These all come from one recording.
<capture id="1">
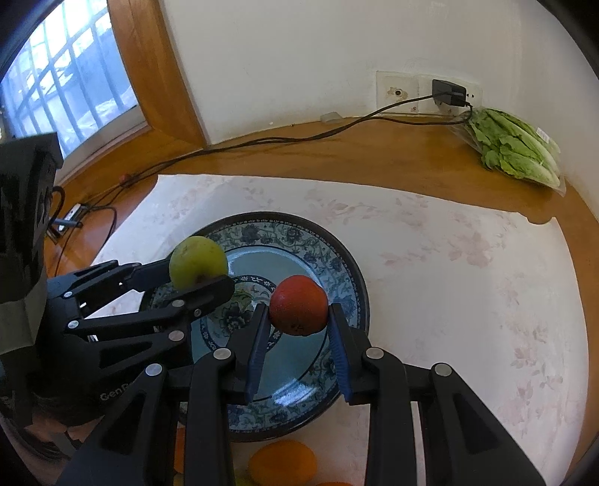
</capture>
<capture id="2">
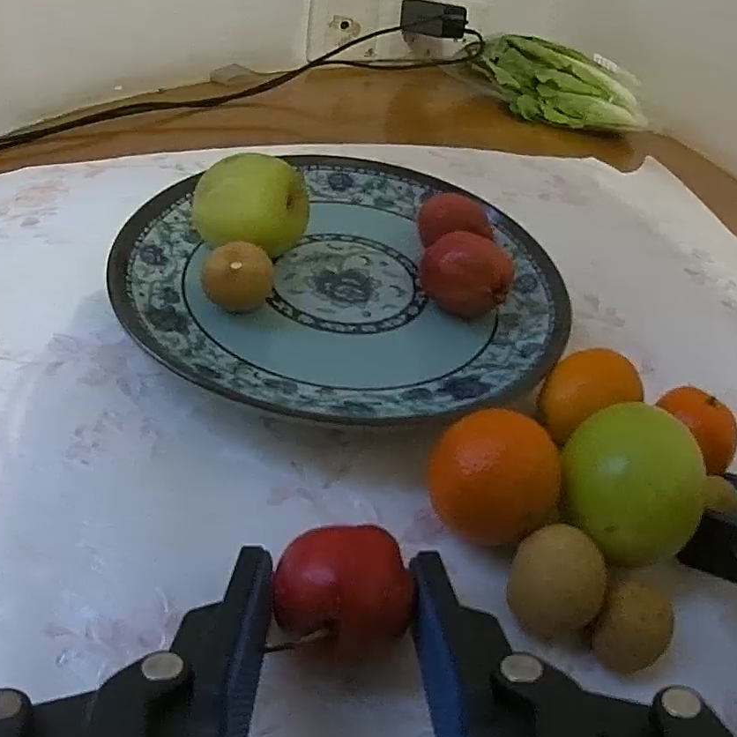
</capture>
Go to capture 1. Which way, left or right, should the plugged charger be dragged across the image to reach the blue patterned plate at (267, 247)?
left
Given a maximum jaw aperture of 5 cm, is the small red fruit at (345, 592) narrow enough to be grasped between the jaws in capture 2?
yes
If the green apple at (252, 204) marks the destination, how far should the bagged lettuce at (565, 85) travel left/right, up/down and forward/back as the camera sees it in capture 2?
left by 25.7 cm / down by 26.4 cm / back by 24.3 cm
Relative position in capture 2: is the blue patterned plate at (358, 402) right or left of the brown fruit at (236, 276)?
right
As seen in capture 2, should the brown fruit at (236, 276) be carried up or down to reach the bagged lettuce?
up
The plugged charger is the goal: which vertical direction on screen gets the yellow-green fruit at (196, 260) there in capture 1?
up
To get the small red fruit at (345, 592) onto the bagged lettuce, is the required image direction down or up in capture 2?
up
